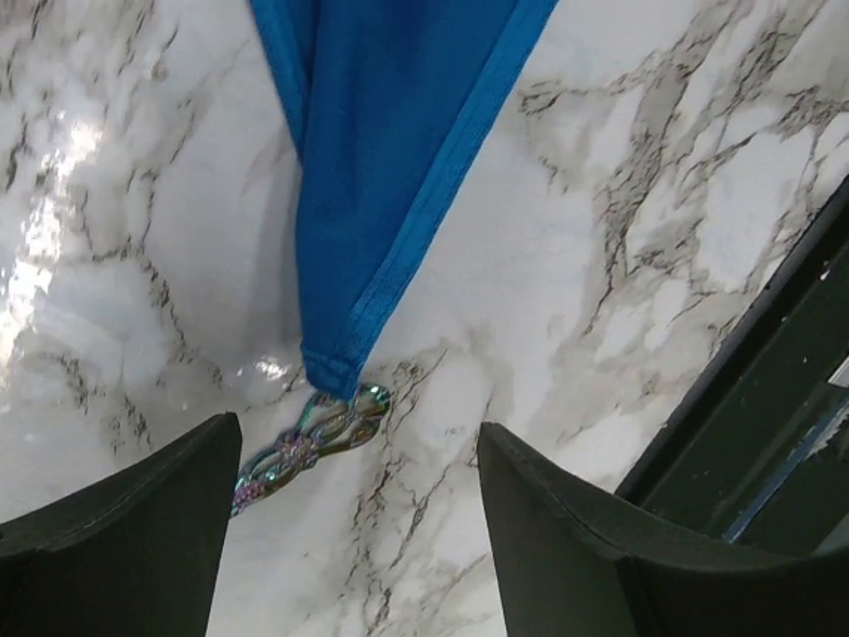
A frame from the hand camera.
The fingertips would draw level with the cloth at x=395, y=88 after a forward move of 6.6 cm.
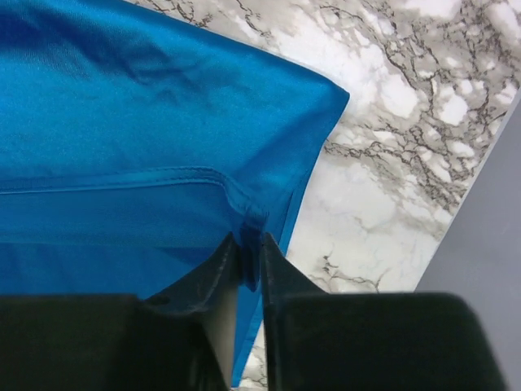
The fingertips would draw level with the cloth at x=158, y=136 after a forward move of 8.7 cm.
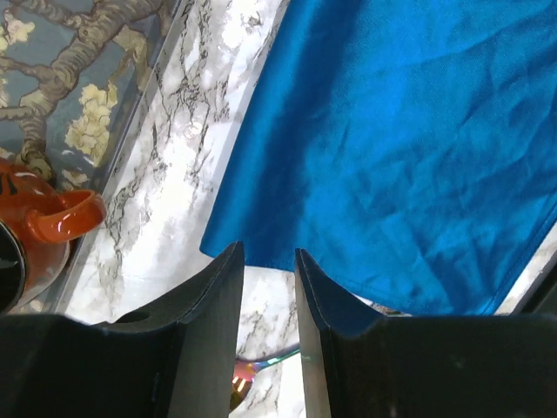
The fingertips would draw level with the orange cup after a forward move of 1.2 cm.
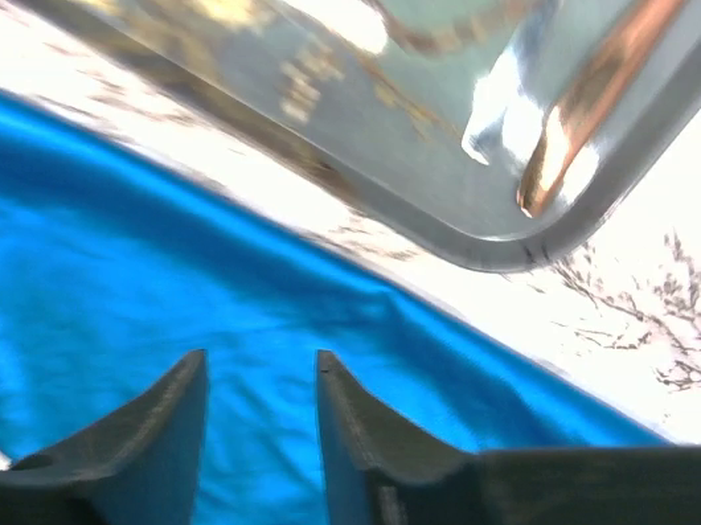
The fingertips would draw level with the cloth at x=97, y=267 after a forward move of 12.1 cm.
